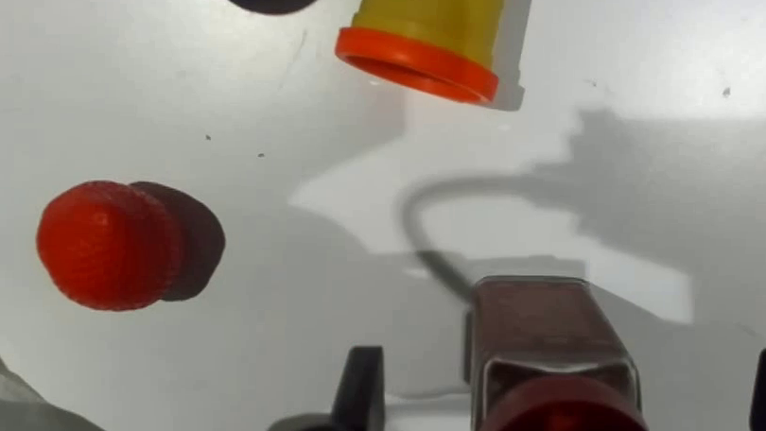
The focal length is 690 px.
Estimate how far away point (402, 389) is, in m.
0.276
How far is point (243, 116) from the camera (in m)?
0.246
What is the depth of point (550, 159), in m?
0.249
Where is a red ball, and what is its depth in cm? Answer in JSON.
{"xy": [108, 240], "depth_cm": 21.5}
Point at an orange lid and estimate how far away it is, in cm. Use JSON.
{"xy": [419, 65], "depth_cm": 19.2}
